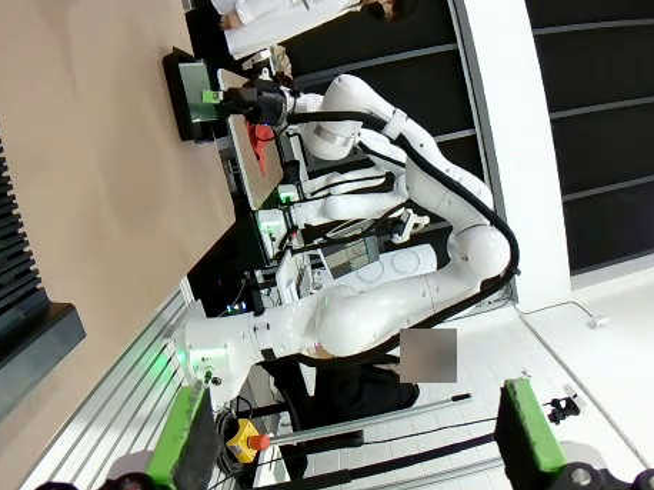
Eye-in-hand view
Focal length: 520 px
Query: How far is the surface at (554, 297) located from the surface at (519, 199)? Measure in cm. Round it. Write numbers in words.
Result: one hundred nine centimetres
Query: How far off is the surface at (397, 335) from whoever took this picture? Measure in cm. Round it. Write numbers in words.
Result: one hundred nine centimetres
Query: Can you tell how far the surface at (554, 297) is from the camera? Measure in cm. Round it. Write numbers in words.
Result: four hundred seventy-eight centimetres
